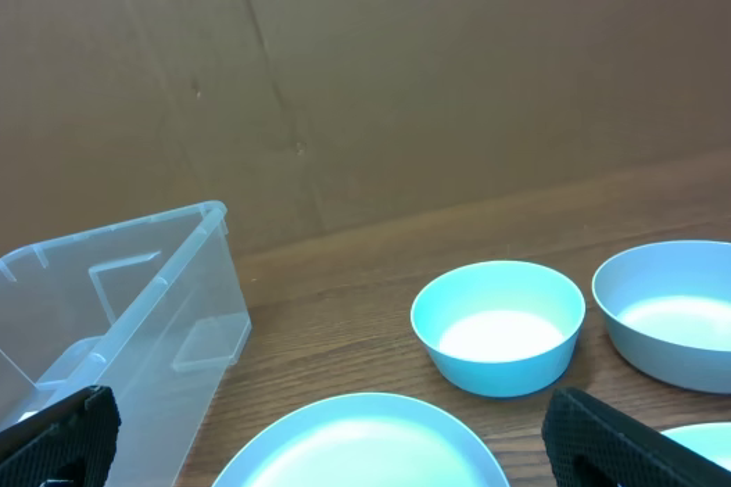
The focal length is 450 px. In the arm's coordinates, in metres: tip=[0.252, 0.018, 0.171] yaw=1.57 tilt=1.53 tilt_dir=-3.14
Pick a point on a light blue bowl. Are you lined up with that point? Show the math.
Light blue bowl: at (500, 310)
Where the gripper would land if lowered vertically: below the picture
Error right in the picture ≈ 0.103 m
Error up in the picture ≈ 0.251 m
Picture right, in the arm's axes = (cos(yaw), sin(yaw)) = (cos(1.57), sin(1.57)) = (0.001, 1.000)
Picture up, in the arm's axes = (-sin(yaw), cos(yaw)) = (-1.000, 0.001)
Move = error right × picture right + error up × picture up = 0.103 × (0.001, 1.000) + 0.251 × (-1.000, 0.001) = (-0.251, 0.103) m
New position = tip + move = (0.252, 0.018) + (-0.251, 0.103) = (0.001, 0.121) m
Length of the move = √((-0.251)² + 0.103²) = 0.271 m
Lined up (within 0.02 m)? 0.271 ≥ 0.02, so no
